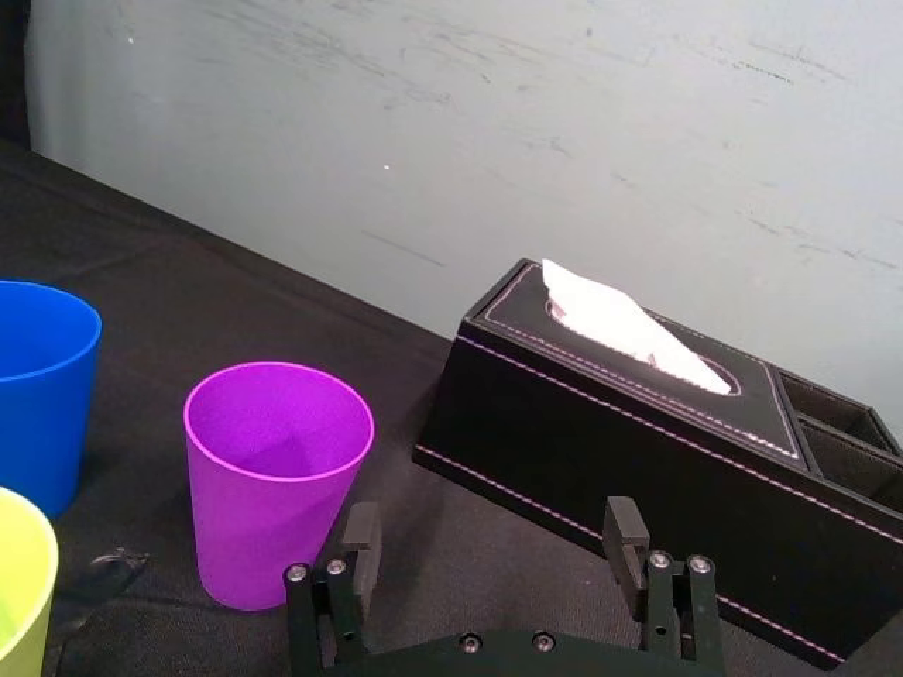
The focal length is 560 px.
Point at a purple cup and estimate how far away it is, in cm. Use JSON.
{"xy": [280, 480], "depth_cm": 16.7}
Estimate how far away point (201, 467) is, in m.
0.174
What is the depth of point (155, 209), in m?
0.482
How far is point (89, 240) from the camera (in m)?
0.407
